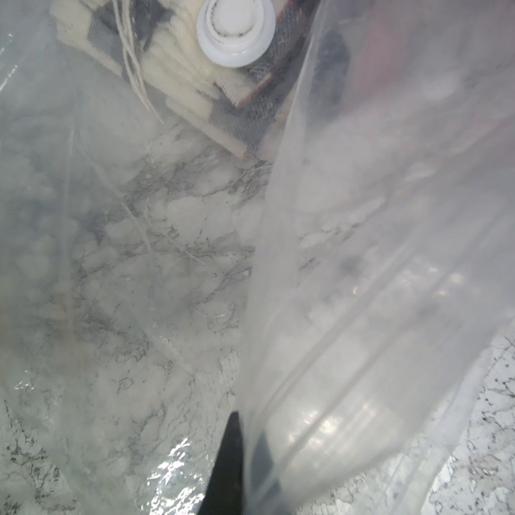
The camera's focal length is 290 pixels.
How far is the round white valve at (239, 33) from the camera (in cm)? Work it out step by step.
Real size ≈ 5.3 cm
Edges: (197, 33), (273, 33)
Size in pixels = 273 - 197 = 76 px
Depth = focal length · real size / size in pixels = 290 · 5.3 / 76 = 20.2 cm
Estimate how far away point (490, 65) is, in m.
0.200
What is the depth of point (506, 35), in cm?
19.8
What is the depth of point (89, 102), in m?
0.255
